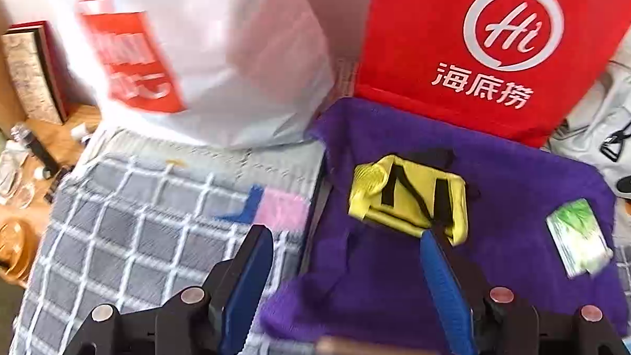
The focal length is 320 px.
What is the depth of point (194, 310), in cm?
6.7
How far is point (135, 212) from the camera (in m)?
0.24
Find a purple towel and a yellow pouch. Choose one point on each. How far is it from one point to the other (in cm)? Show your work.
Purple towel: at (404, 290), depth ~ 23.7 cm
Yellow pouch: at (408, 200), depth ~ 26.4 cm
Difference across the image ~ 7.0 cm
Depth difference = 26.4 - 23.7 = 2.7 cm
Total distance = sqrt(difference across the image**2 + depth difference**2) = sqrt(7.0**2 + 2.7**2) = 7.5 cm
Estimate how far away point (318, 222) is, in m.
0.25
